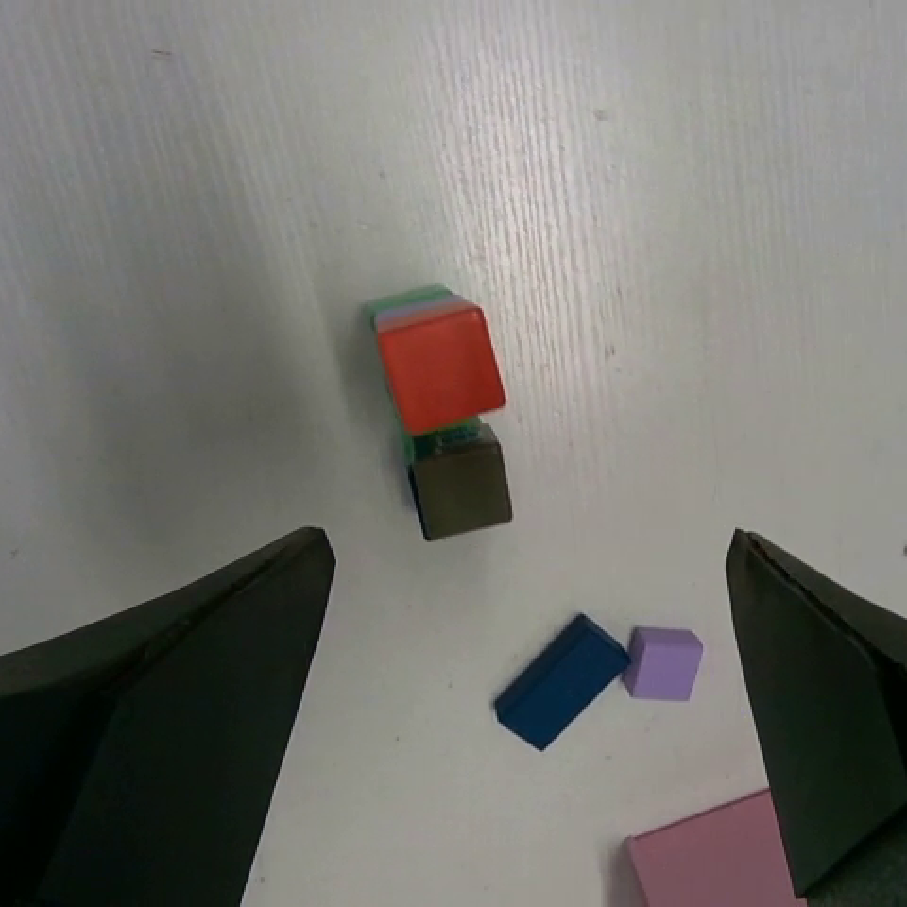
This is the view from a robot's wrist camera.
Input: First claim: the red cube at [439, 363] is nearer the camera than the loose dark blue block at [560, 683]. Second claim: the loose dark blue block at [560, 683] is nearer the camera than the red cube at [439, 363]. Which is true, the first claim or the second claim?
Output: the first claim
Input: Is the strip of image to the left of the loose light purple cube at [664, 664] narrower than the strip to its right?
Output: no
Input: Moving rightward in the image from the loose light purple cube at [664, 664], is the gripper heading away from or toward the grey-brown cube at [463, 484]?
Output: away from
Input: If you read the image row by row starting at the bottom edge, which of the red cube at [439, 363] or the loose dark blue block at [560, 683] comes up first?
Output: the loose dark blue block
Input: Is it correct to say that the loose light purple cube at [664, 664] sits farther from the camera than the red cube at [439, 363]?
Output: yes
